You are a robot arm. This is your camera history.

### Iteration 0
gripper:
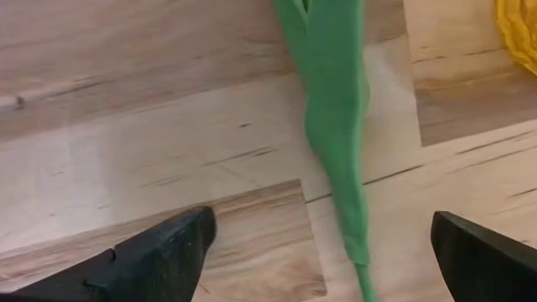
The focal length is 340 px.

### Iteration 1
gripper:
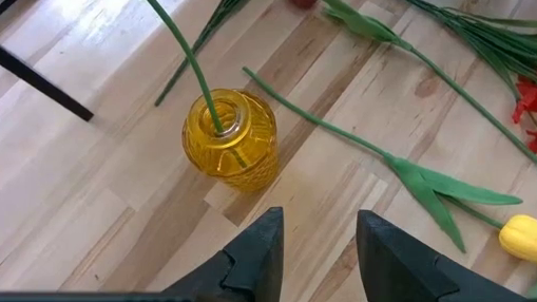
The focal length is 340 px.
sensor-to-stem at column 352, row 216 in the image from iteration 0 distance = 94 millimeters

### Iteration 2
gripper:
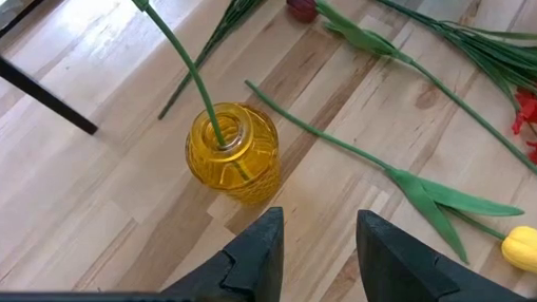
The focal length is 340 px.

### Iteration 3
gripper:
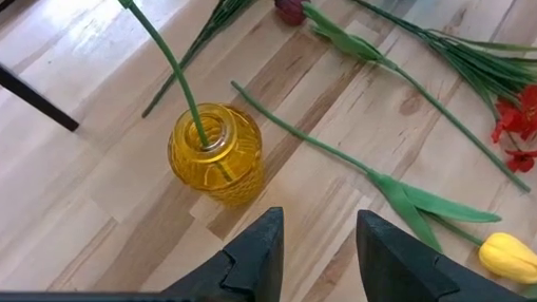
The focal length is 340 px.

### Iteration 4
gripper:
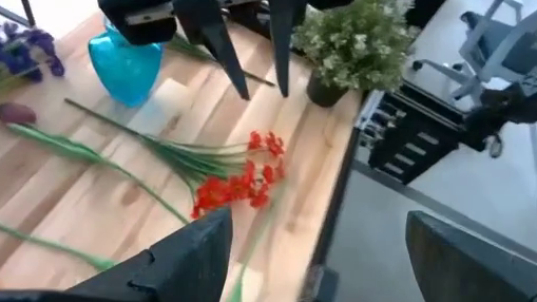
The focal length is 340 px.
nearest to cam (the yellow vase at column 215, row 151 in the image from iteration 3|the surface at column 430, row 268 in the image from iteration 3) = The surface at column 430, row 268 in the image from iteration 3
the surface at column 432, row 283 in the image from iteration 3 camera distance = 60 millimeters
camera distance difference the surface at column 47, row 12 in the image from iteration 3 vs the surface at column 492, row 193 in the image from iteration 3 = 148 millimeters
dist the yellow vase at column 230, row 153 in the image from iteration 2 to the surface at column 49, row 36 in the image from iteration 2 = 348 millimeters
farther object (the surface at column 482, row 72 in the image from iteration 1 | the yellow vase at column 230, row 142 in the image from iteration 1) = The surface at column 482, row 72 in the image from iteration 1
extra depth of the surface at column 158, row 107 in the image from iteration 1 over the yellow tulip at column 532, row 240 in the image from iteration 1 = 131 millimeters
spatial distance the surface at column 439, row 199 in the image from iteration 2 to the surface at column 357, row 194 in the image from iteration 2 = 71 millimeters
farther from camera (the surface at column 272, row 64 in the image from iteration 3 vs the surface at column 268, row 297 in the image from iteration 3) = The surface at column 272, row 64 in the image from iteration 3
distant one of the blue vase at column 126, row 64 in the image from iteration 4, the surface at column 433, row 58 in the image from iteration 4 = The surface at column 433, row 58 in the image from iteration 4
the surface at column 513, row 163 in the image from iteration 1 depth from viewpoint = 293 millimeters
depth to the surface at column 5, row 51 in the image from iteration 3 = 429 millimeters
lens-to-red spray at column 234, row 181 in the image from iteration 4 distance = 461 millimeters
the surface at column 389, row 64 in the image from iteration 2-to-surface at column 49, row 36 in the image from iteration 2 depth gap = 89 millimeters
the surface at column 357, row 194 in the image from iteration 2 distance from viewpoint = 311 millimeters
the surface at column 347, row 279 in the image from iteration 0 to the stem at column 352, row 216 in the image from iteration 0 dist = 22 millimeters
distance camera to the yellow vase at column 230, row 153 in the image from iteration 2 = 244 millimeters
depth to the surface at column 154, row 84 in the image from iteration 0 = 92 millimeters
